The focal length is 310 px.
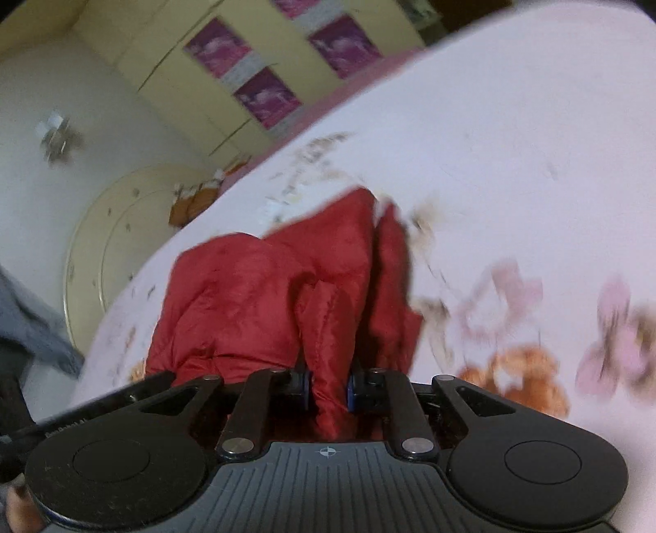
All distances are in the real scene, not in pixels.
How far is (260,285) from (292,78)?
2498 millimetres

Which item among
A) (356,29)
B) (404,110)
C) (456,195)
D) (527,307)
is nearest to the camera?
(527,307)

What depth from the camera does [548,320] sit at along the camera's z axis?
5.05 inches

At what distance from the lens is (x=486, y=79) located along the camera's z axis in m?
0.285

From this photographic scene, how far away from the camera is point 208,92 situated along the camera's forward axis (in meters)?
2.050

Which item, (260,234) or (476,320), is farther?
(260,234)

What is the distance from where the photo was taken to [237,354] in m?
0.150

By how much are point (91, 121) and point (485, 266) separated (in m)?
2.552

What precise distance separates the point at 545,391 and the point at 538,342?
0.087ft

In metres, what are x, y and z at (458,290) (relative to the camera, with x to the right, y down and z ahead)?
(0.081, 0.003, 0.178)

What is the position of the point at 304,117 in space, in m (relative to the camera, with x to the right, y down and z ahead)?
(-0.150, -1.072, 1.735)

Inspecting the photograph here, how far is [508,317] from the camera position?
146 millimetres

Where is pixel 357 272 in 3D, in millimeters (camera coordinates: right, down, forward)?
(15, -6, 149)

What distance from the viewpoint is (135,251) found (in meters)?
1.549

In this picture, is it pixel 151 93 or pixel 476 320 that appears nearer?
pixel 476 320

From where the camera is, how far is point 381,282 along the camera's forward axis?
0.152 m

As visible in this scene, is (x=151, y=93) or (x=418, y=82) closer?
(x=418, y=82)

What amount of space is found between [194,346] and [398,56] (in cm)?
195.5

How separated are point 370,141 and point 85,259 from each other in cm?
160.7

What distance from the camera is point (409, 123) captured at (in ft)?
1.103

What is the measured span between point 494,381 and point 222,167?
9.617 feet

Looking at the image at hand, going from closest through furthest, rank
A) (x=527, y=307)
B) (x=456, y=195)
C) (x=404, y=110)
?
1. (x=527, y=307)
2. (x=456, y=195)
3. (x=404, y=110)

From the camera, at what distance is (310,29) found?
1691 mm
